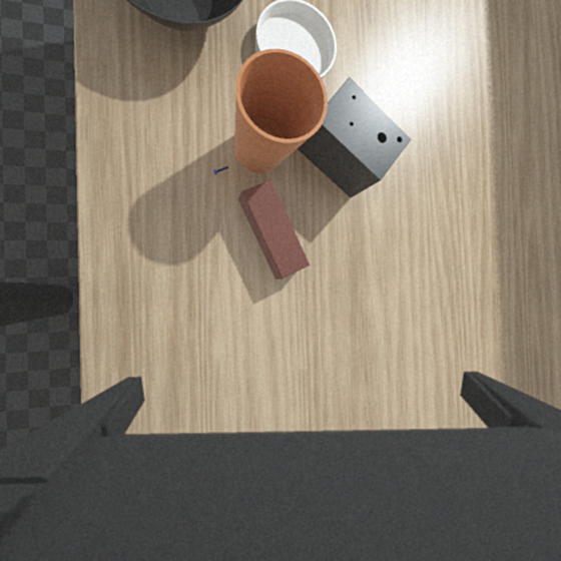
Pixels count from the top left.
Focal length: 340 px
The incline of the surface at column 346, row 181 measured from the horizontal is 90°.
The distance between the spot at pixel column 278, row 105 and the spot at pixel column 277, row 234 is 131 mm.
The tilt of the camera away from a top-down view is 15°.
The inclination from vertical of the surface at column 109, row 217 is 90°.
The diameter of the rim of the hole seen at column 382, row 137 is 12 mm.
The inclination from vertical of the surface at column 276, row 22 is 90°.
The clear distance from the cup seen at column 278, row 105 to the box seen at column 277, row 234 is 14 mm.
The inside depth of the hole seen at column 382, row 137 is 12 mm.
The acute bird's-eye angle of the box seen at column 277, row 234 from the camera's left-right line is 64°.
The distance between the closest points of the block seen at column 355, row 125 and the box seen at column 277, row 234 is 63 mm.
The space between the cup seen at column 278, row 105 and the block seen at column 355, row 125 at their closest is 9 mm.
